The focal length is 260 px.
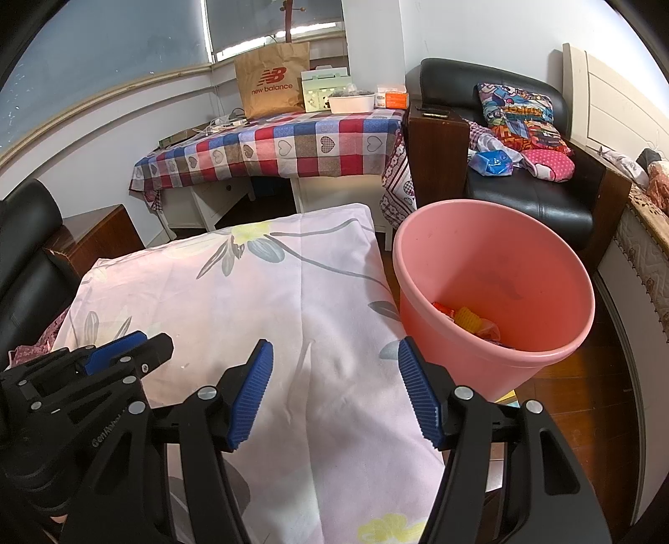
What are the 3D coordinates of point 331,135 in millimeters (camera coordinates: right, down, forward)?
(-13, -439, 724)

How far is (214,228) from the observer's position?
1220 mm

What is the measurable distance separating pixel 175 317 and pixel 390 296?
0.757ft

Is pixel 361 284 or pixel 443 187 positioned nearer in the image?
pixel 361 284

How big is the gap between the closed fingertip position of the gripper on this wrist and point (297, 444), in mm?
84

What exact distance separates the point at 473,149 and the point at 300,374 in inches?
37.48

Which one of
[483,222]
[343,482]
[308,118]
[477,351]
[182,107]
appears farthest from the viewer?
[182,107]

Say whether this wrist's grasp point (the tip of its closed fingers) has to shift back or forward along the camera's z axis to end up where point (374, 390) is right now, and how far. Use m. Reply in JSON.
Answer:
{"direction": "forward", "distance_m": 0.037}

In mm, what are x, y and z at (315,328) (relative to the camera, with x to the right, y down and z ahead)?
(-18, 45, 218)

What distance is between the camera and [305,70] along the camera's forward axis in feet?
3.011

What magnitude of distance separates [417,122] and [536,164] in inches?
20.32

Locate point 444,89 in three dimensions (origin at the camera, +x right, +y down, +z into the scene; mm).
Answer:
(495, -846, 867)

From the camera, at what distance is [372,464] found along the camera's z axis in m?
0.127

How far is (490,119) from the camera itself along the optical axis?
2.549 feet

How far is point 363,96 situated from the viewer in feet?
2.586

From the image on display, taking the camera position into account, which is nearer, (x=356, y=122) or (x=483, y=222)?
(x=483, y=222)

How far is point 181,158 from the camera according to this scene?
88.2 cm

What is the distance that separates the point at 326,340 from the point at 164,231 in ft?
4.979

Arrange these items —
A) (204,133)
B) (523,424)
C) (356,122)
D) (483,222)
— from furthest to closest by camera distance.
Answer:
(204,133)
(356,122)
(483,222)
(523,424)

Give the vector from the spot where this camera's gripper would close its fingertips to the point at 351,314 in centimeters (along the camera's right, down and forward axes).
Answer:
(1.3, -0.3, 9.4)

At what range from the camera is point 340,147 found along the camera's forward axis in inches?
29.35

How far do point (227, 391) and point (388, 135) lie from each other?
2.596 ft

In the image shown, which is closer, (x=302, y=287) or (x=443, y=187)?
(x=302, y=287)

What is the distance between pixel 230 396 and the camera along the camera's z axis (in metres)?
0.074

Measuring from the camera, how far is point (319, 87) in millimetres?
866

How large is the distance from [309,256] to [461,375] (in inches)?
7.75

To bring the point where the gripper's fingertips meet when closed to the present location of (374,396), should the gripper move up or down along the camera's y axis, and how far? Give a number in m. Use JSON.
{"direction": "down", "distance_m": 0.046}
